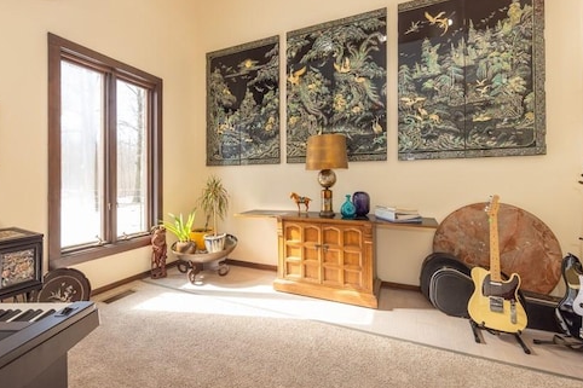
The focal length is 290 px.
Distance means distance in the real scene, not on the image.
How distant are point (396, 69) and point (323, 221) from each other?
73.2 inches

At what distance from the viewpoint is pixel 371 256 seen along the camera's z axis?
2786 millimetres

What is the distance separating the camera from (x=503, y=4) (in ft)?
9.20

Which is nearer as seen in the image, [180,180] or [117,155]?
[117,155]

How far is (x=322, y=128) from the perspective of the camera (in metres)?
3.49

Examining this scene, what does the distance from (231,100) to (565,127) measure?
3.59m

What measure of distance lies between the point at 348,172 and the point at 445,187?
1001mm

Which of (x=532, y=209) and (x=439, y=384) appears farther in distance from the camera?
(x=532, y=209)

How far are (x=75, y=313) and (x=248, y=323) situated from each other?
1661 mm

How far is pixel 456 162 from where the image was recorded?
3.03 metres

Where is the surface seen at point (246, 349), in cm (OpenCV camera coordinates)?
(-33, 109, 207)

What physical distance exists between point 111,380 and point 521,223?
351 centimetres

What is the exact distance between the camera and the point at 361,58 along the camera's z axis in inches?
129

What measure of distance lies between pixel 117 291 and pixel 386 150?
3311 mm

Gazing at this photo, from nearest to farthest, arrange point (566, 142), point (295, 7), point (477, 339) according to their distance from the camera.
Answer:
point (477, 339), point (566, 142), point (295, 7)

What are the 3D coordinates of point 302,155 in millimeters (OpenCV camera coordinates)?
(124, -500, 3588)

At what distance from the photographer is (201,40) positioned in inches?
162

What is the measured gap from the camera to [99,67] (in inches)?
115

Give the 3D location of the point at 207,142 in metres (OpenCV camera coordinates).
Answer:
(-1.26, -0.78, 4.12)

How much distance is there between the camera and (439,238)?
10.1 feet

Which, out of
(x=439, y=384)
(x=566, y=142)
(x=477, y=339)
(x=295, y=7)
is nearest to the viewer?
(x=439, y=384)

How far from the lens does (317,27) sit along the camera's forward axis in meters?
3.46

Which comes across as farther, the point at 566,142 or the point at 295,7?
the point at 295,7
